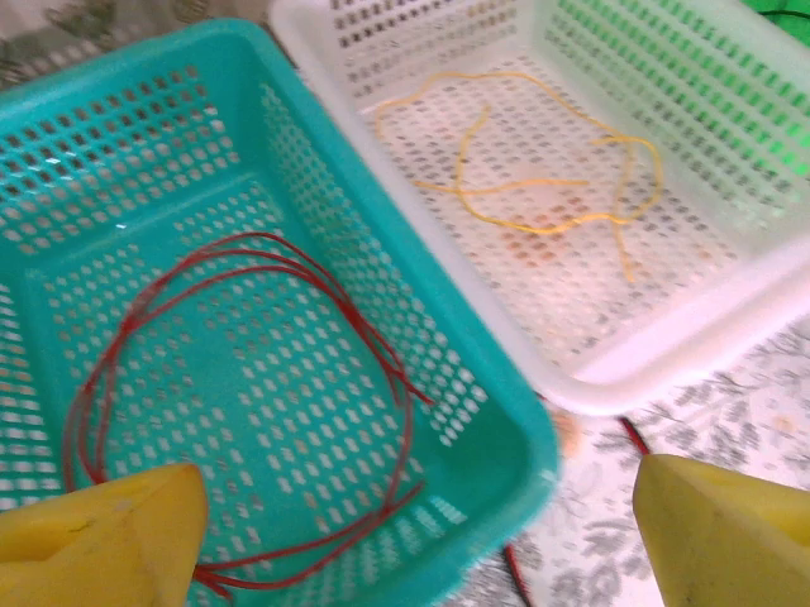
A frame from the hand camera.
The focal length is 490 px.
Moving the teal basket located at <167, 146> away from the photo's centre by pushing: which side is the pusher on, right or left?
right
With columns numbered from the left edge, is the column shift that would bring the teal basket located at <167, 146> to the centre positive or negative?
positive
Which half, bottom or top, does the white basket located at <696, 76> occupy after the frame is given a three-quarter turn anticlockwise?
bottom
